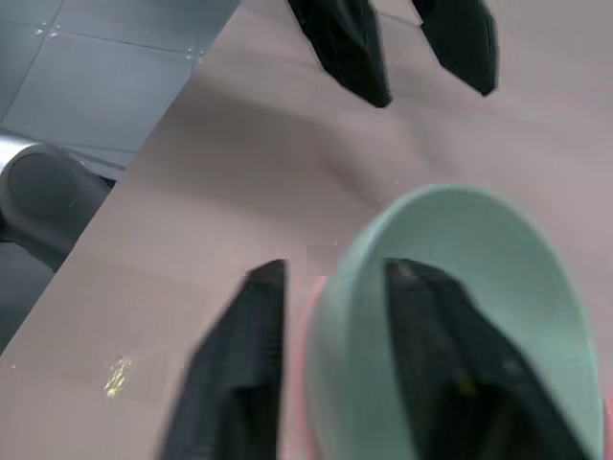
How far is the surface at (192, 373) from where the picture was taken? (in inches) 2.5 in
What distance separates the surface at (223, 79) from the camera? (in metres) 0.241 m
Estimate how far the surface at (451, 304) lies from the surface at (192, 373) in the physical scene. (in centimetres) 4.8 cm
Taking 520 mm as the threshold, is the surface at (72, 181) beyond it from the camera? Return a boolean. false
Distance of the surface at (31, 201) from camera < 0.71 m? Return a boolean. true
